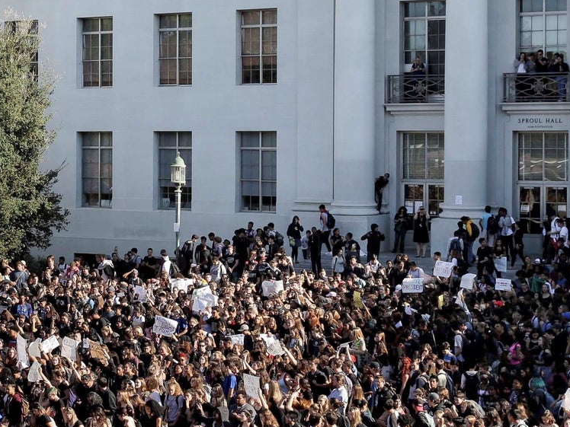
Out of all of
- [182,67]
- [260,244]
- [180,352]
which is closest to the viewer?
[180,352]

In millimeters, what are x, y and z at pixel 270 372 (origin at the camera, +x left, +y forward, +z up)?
(236, 20492, -2534)

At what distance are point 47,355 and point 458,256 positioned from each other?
12841 mm

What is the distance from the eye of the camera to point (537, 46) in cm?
3652

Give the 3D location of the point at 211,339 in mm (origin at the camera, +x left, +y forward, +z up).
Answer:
(1319, 22763, -2248)

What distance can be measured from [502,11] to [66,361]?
19.8 meters

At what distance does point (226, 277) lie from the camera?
98.1 feet

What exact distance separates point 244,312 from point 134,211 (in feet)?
56.5

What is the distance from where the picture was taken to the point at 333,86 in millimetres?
37965

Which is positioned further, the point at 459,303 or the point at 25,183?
the point at 25,183

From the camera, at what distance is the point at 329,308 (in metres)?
25.3

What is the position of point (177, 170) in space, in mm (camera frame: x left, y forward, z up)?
(2805, 32904, 1129)

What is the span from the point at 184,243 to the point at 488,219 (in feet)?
28.8

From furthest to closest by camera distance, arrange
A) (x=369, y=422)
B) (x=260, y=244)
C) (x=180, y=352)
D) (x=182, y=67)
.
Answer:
(x=182, y=67), (x=260, y=244), (x=180, y=352), (x=369, y=422)

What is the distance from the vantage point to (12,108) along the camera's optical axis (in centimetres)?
3427

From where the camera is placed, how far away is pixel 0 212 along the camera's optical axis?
111 feet

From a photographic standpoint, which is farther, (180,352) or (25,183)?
(25,183)

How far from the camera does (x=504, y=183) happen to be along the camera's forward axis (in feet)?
120

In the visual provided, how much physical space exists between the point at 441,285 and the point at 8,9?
2074cm

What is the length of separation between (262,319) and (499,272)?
30.4ft

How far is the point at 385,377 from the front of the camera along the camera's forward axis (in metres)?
21.4

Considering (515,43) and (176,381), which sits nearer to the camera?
(176,381)

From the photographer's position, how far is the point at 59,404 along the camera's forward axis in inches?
762
